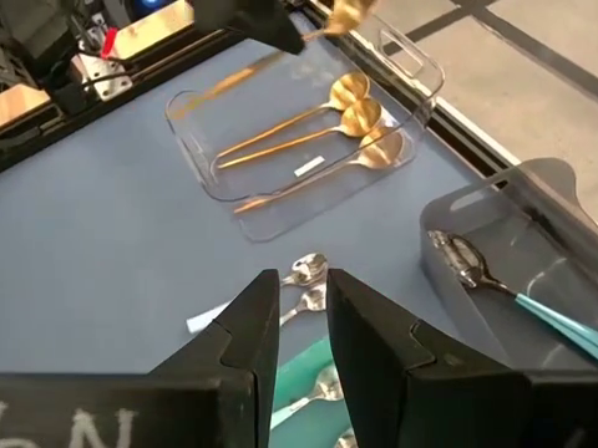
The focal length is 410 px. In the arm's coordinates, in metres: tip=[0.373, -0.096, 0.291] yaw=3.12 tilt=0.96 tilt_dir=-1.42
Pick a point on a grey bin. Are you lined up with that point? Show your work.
Grey bin: at (550, 198)
Where the gripper would land if it went straight down: (362, 424)
Offset right in the picture ≈ 0.187 m
Offset up in the picture ≈ 0.170 m
Picture right, in the arm's axes = (cos(yaw), sin(yaw)) = (cos(3.12), sin(3.12)) = (-1.000, 0.022)
Picture up, in the arm's axes = (-sin(yaw), cos(yaw)) = (-0.022, -1.000)
Move = offset right · picture right + offset up · picture up = 0.187 · (-1.000, 0.022) + 0.170 · (-0.022, -1.000) = (-0.191, -0.166) m
Target = tip + move = (0.373, -0.096) + (-0.191, -0.166) = (0.182, -0.262) m
Distance to move = √((-0.191)² + (-0.166)²) = 0.253 m
Lined up (within 0.02 m)? 0.253 ≥ 0.02, so no
